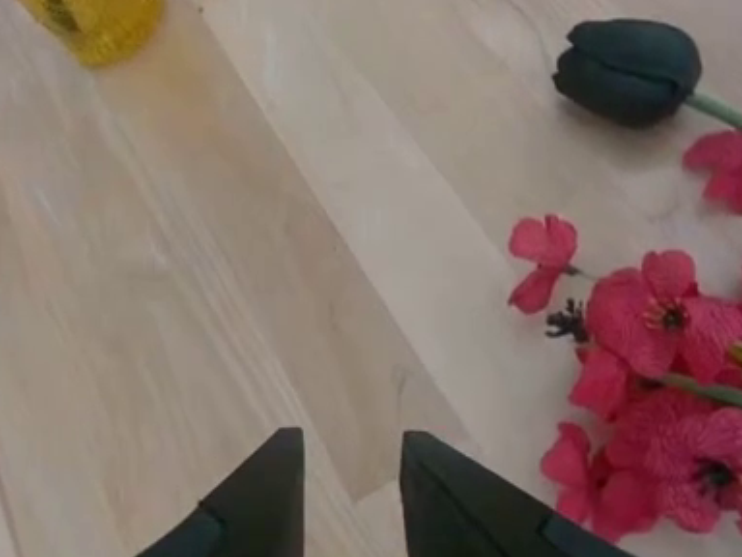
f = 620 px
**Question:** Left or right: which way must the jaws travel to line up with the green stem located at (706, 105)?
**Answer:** Right

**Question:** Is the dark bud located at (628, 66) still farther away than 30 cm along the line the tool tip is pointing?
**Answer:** No

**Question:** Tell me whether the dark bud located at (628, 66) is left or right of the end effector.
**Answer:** Right

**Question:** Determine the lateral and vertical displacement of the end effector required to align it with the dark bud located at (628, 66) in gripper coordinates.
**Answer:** Right 4.0 in, up 2.8 in

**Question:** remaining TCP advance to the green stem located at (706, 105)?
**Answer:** 5.1 in

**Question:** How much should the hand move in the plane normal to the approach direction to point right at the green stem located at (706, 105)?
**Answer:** Right 5.0 in, up 2.3 in

